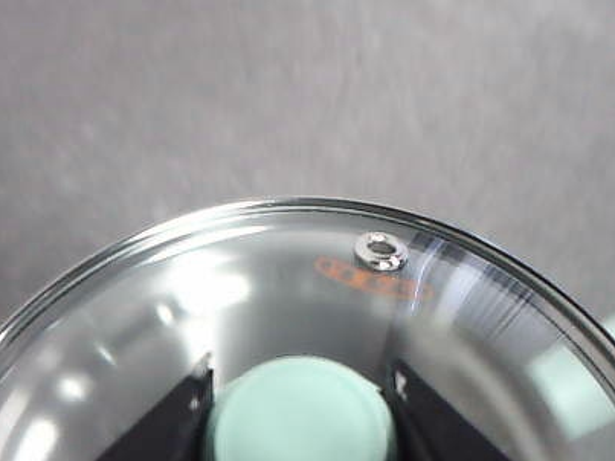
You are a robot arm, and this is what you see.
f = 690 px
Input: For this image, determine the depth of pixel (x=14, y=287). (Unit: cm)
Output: It's roughly 37.3 centimeters from the lens.
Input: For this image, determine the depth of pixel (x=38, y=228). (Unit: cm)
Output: It's roughly 39.7 centimeters from the lens.
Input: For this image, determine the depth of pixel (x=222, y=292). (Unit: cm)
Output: It's roughly 16.7 centimeters from the lens.
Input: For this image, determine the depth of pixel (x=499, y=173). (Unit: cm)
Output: It's roughly 43.0 centimeters from the lens.
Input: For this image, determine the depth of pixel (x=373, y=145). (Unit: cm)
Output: It's roughly 44.3 centimeters from the lens.
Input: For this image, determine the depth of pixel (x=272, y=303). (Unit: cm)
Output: It's roughly 16.6 centimeters from the lens.
